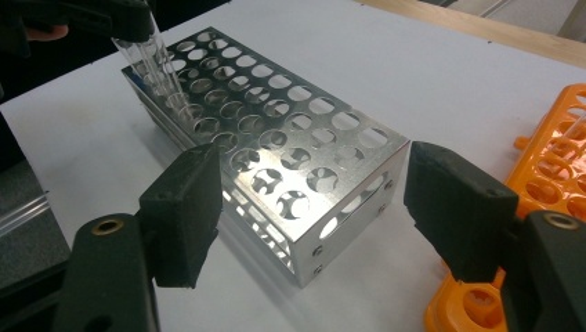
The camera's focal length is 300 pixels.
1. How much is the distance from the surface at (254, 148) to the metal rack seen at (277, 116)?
approx. 3.2 cm
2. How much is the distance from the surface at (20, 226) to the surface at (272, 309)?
approx. 130.8 cm
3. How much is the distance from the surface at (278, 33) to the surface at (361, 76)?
approx. 16.0 cm
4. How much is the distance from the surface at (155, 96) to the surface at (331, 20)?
approx. 31.5 cm
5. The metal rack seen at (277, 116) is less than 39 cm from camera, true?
yes
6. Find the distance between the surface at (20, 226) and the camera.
approx. 107.4 cm
